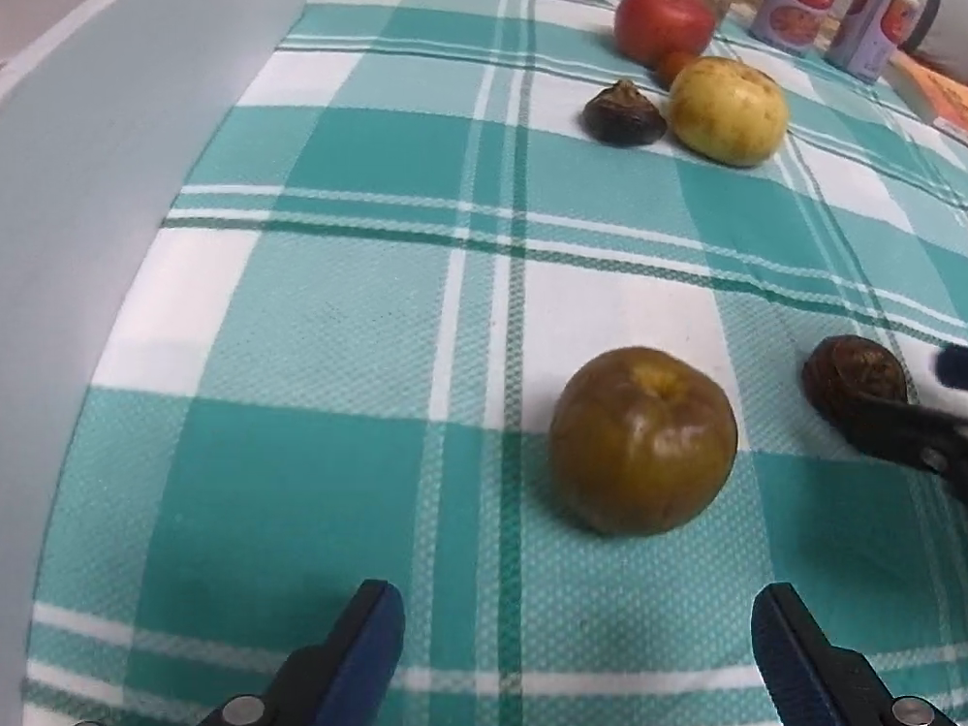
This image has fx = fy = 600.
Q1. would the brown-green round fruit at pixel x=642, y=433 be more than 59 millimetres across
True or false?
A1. false

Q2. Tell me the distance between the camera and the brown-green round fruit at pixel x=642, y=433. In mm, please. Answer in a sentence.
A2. It's 134 millimetres away.

